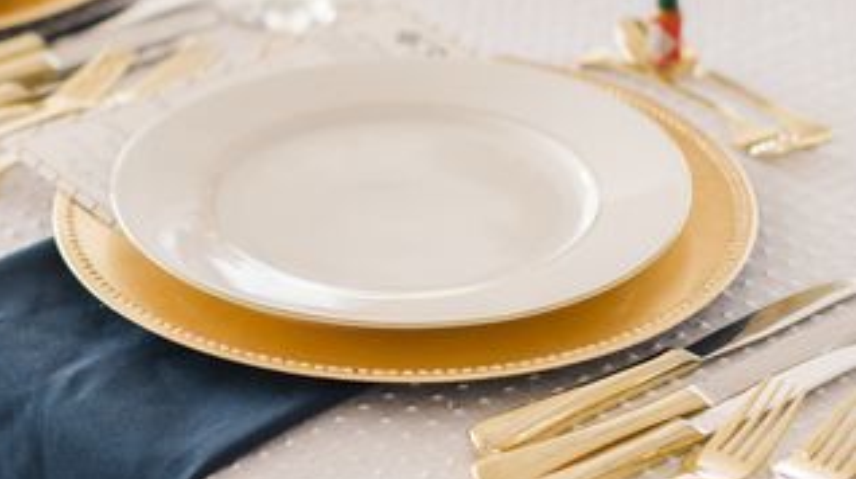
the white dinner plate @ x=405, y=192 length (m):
0.3
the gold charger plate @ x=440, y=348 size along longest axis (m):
0.3
